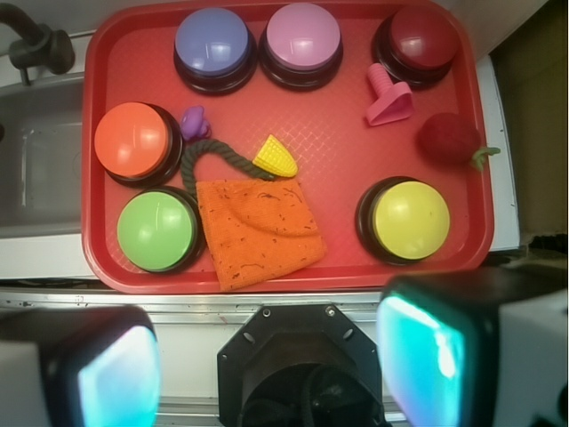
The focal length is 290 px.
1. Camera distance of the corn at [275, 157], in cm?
roughly 27.2 cm
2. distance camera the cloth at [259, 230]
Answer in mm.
roughly 271 mm
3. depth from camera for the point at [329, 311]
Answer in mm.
roughly 273 mm
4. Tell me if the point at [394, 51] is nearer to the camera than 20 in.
yes
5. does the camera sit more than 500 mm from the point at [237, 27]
no
